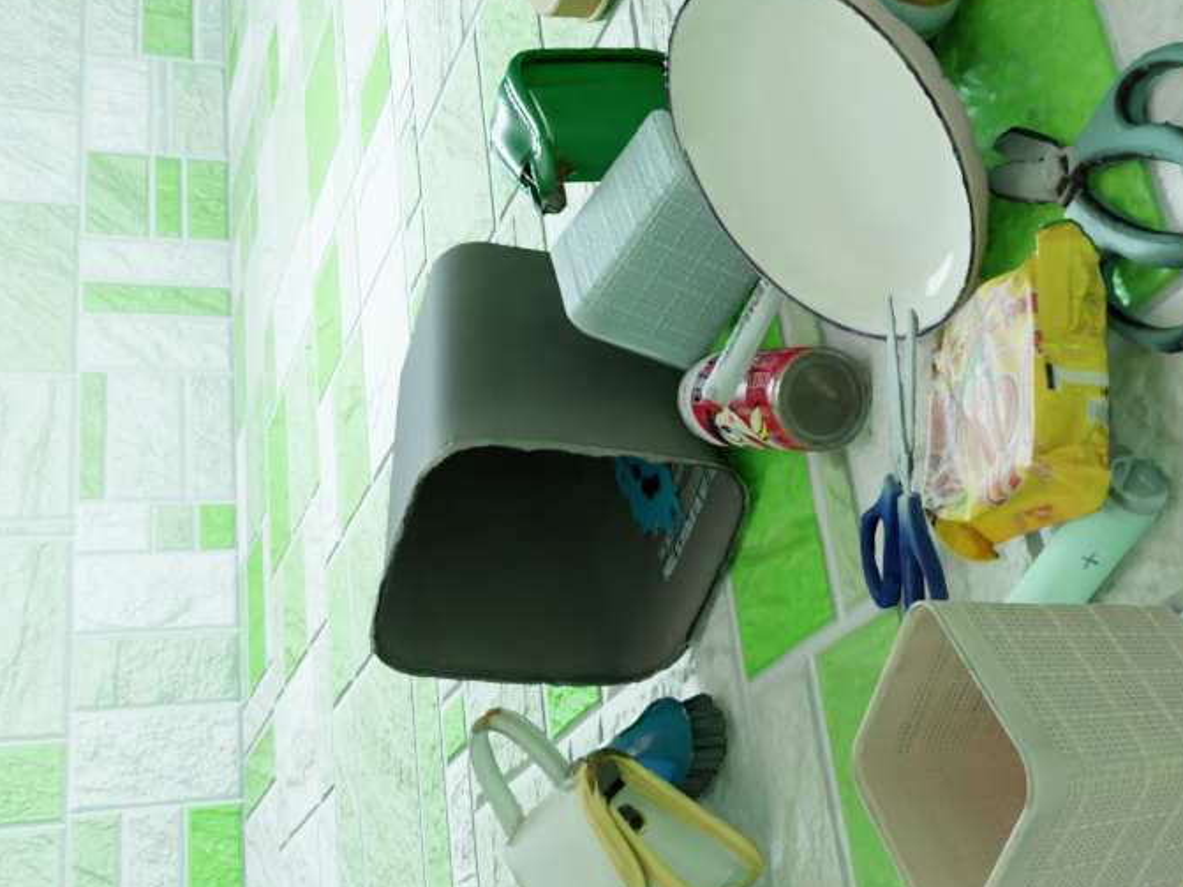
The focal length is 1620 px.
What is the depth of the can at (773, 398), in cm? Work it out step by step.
Edge pixels: (676, 398), (871, 398)
Physical size ≈ 10.3 cm
Size in pixels = 871 − 676 = 195 px
Depth = focal length × physical size / size in pixels = 1620 × 10.3 / 195 = 85.6 cm
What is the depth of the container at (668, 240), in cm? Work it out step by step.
Edge pixels: (689, 166), (572, 324)
Physical size ≈ 11.2 cm
Size in pixels = √((689 − 572)² + (324 − 166)²) = 197 px
Depth = focal length × physical size / size in pixels = 1620 × 11.2 / 197 = 92.1 cm
